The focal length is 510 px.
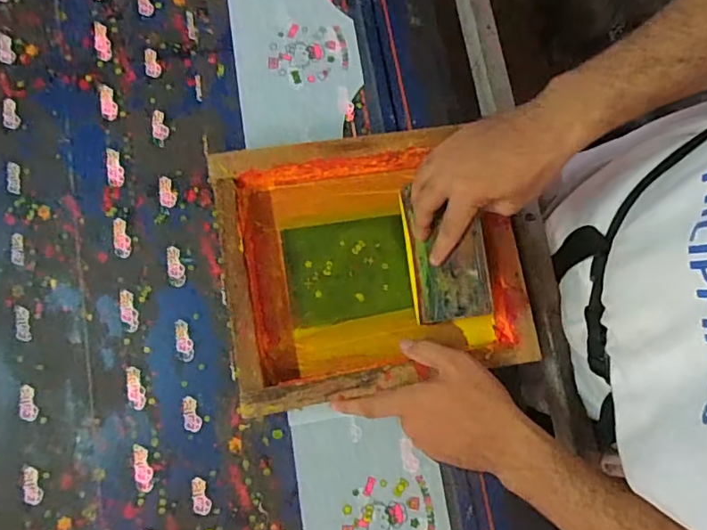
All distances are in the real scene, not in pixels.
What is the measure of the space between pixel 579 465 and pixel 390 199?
30.5cm

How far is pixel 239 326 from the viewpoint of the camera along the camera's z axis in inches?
18.85

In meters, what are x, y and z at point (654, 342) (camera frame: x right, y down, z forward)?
(0.202, 0.052, 0.338)

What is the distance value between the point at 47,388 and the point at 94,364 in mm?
49

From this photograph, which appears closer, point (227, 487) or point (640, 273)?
point (640, 273)

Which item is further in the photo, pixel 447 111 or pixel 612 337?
pixel 447 111

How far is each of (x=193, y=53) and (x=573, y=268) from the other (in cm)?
46.9

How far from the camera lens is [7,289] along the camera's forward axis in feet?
1.73

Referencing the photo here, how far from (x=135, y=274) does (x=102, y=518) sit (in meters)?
0.23

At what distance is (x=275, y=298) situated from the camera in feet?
1.71

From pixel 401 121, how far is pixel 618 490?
413 millimetres

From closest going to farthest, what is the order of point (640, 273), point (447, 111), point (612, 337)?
point (640, 273) → point (612, 337) → point (447, 111)

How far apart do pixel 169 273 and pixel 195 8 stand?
1.017ft

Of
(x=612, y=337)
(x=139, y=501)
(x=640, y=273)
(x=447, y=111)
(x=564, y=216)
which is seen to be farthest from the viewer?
(x=447, y=111)

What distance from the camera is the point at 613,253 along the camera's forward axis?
38.9 centimetres

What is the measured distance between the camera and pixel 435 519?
1.619 feet

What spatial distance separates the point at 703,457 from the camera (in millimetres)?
286

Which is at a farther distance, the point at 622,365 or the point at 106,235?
the point at 106,235

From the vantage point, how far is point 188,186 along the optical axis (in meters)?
0.55

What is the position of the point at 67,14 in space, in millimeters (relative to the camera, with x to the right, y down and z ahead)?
(-325, -285, 586)

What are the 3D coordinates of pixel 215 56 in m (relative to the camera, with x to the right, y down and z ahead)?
(-0.155, -0.235, 0.576)

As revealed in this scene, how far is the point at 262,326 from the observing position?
20.25 inches

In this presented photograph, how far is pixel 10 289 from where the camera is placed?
1.725 feet
